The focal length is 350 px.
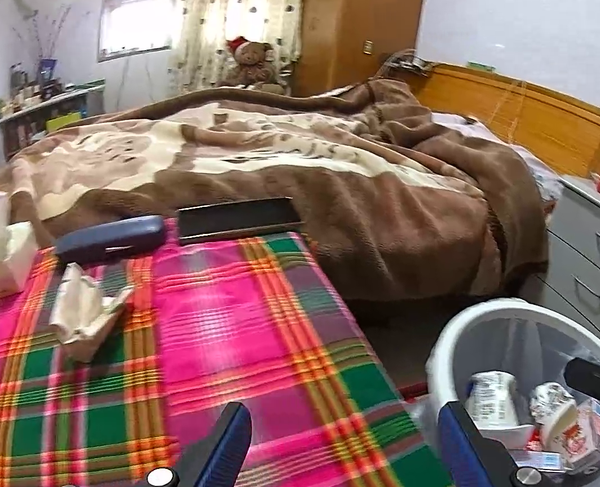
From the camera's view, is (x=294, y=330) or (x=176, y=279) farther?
(x=176, y=279)

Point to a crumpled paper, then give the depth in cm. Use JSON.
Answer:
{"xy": [84, 313], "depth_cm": 25.0}

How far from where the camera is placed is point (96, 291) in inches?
10.77

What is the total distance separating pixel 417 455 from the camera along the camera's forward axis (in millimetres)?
181

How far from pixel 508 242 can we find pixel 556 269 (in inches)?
7.86

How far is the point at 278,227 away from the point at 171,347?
0.21m

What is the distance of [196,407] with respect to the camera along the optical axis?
21.0cm

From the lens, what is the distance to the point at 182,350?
25.3 cm

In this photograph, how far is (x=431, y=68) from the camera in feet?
5.45

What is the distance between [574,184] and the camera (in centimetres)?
66.6

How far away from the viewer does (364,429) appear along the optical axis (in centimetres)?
19.9

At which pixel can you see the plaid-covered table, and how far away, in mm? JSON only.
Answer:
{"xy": [250, 327], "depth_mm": 280}

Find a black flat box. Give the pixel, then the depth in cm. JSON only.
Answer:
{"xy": [239, 220], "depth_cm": 42.6}

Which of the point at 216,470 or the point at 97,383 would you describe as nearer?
the point at 216,470

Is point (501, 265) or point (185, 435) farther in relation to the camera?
point (501, 265)

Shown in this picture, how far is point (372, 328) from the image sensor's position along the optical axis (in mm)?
759

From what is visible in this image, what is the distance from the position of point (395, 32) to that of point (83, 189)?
1936mm

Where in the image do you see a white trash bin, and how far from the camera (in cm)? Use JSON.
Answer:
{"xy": [481, 315], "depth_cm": 29.7}

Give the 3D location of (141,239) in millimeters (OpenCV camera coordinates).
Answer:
(-181, -12, 370)

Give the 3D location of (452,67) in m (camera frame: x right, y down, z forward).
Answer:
(0.731, -0.961, 1.522)

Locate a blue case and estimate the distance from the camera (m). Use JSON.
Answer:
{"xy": [109, 245], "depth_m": 0.359}

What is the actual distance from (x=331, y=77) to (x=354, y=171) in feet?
4.64

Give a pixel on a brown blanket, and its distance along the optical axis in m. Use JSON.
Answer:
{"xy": [295, 169], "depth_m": 0.698}
